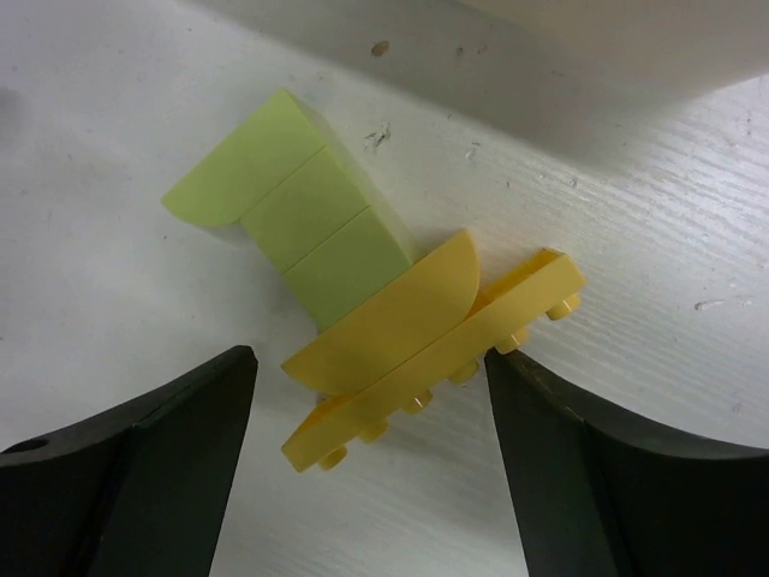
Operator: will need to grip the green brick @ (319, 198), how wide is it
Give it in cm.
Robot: approx. 1.8 centimeters
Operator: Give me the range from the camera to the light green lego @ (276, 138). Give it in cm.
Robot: approx. 12.0 centimeters
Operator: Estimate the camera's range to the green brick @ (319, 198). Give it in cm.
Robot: approx. 12.2 centimeters
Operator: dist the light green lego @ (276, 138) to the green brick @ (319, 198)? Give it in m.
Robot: approx. 0.019 meters
